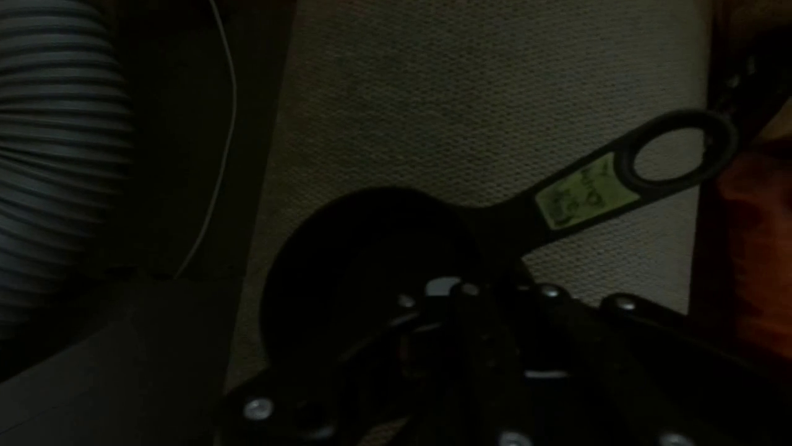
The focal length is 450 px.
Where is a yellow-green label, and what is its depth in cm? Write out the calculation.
Pixel: (589, 192)
Opposite edges: (545, 219), (618, 178)
Size in pixels = √((618 − 545)² + (219 − 178)²) = 84 px
Real size ≈ 2.5 cm
Distance = focal length × real size / size in pixels = 450 × 2.5 / 84 = 13.4 cm
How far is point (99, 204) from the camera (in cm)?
40.1
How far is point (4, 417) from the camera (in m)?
0.33
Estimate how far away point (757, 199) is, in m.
0.33
